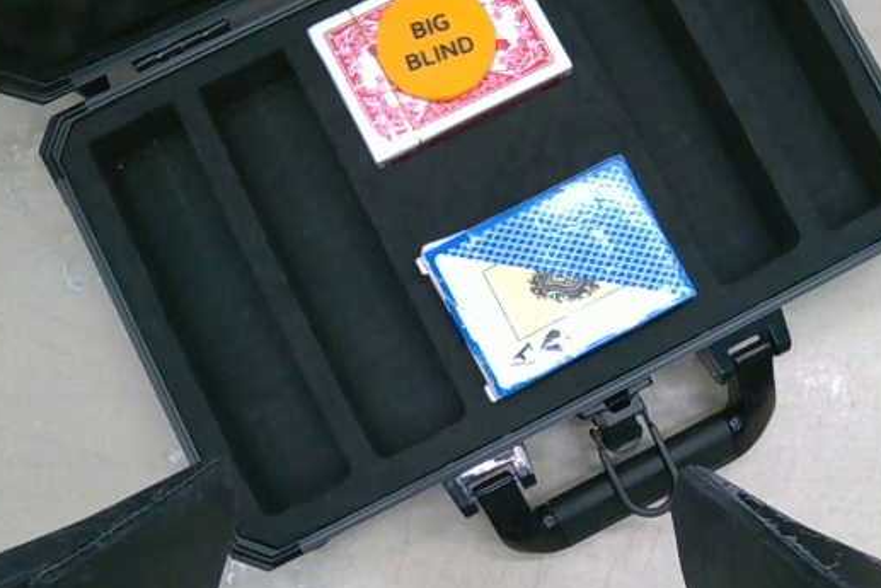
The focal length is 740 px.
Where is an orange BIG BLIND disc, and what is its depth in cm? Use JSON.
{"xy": [437, 29], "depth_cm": 30.0}
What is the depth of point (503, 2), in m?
0.30
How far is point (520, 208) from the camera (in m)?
0.29
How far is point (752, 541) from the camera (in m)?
0.10
